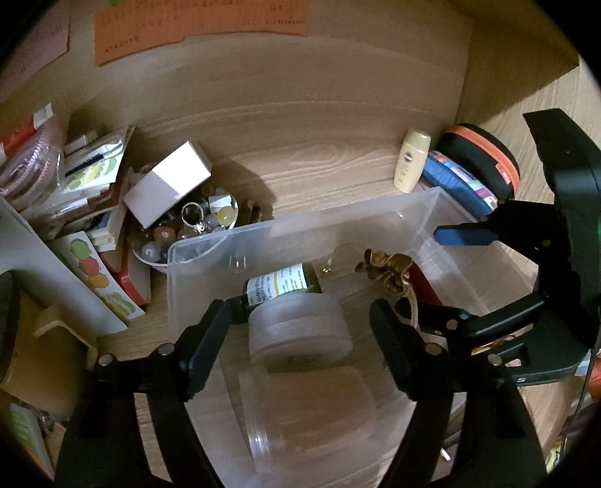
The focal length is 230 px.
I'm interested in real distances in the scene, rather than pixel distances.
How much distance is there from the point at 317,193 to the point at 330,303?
8.24 inches

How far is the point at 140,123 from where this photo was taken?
0.513 feet

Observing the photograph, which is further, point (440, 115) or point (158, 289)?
point (440, 115)

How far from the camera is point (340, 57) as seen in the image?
19.2 centimetres

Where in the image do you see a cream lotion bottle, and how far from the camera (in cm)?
(411, 160), 29.5 cm

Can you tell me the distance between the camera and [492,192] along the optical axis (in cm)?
25.2

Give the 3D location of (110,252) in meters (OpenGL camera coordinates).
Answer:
(-0.138, -0.007, -0.126)

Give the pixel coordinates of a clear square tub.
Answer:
(308, 409)

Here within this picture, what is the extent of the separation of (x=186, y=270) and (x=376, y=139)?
0.952 ft

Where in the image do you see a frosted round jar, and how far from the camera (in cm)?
(300,330), 11.2 cm

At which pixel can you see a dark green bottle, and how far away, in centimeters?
(282,287), 14.9 centimeters

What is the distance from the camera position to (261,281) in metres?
0.156

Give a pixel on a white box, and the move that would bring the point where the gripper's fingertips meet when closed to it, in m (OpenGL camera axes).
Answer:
(169, 184), offset (-0.098, 0.079, -0.018)

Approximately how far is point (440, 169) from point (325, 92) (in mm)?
200

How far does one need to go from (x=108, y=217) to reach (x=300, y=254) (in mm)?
158

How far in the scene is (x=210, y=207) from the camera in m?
0.192

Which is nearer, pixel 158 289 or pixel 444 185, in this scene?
pixel 158 289

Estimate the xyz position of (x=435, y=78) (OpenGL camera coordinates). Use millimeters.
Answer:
(210, 257, -244)

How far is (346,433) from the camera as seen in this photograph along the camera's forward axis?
8.3cm

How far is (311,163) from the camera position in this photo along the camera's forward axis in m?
0.278

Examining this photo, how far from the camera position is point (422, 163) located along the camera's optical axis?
28.9 centimetres

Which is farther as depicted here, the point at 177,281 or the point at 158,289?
the point at 158,289

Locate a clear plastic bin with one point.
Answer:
(338, 225)
